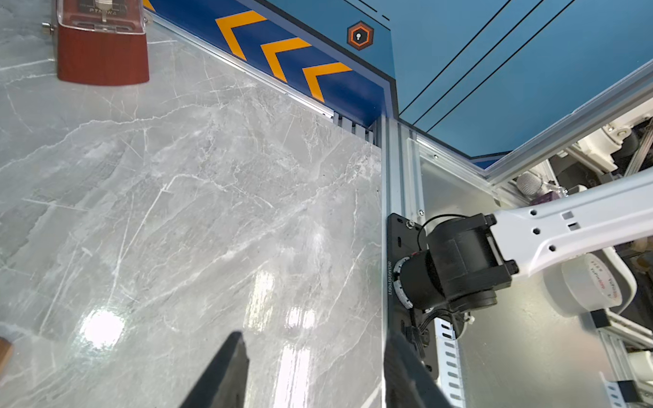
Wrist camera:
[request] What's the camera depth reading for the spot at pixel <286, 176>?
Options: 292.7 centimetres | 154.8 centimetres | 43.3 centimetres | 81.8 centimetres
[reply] 43.3 centimetres
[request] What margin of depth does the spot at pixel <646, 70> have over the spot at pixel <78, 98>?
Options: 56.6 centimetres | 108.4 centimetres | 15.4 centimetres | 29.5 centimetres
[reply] 15.4 centimetres
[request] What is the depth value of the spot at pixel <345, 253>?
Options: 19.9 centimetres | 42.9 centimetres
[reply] 42.9 centimetres
